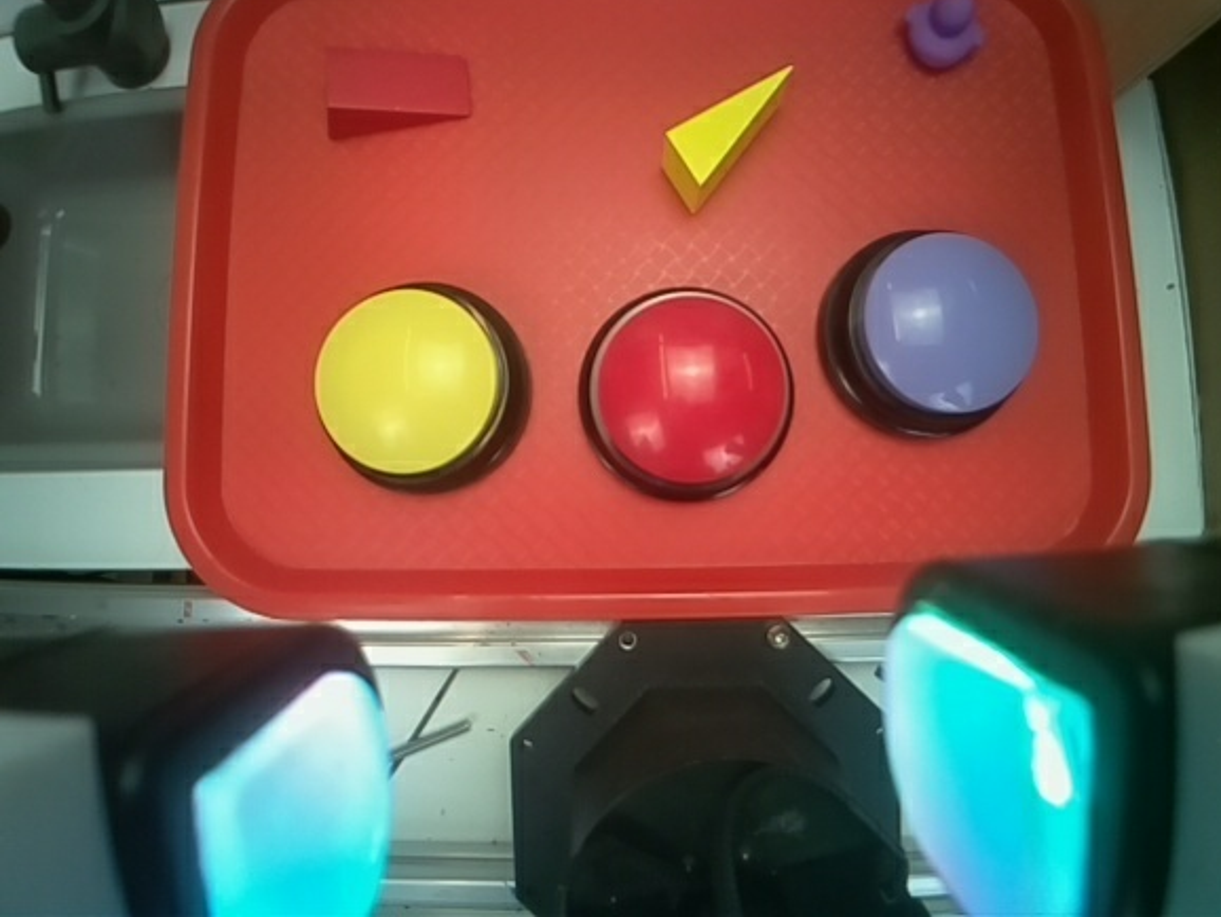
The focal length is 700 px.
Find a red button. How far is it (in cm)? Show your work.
Pixel: (689, 391)
Endpoints: (687, 290), (687, 499)
Size in pixels = 499 − 290 = 209 px
Real size ≈ 8.1 cm
Distance = focal length × real size ÷ size in pixels = 700 × 8.1 ÷ 209 = 27.1 cm
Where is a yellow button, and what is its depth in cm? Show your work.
Pixel: (412, 379)
Endpoints: (366, 298), (449, 465)
Size in pixels = √((449 − 366)² + (465 − 298)²) = 186 px
Real size ≈ 7.1 cm
Distance = focal length × real size ÷ size in pixels = 700 × 7.1 ÷ 186 = 26.7 cm
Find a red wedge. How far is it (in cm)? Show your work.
Pixel: (400, 89)
Endpoints: (326, 94), (470, 94)
Size in pixels = 470 − 326 = 144 px
Real size ≈ 6.1 cm
Distance = focal length × real size ÷ size in pixels = 700 × 6.1 ÷ 144 = 29.7 cm
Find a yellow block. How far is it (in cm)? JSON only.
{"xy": [723, 138], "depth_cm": 27.1}
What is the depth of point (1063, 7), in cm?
29.9
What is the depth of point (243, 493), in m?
0.290
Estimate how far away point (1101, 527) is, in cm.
28.7
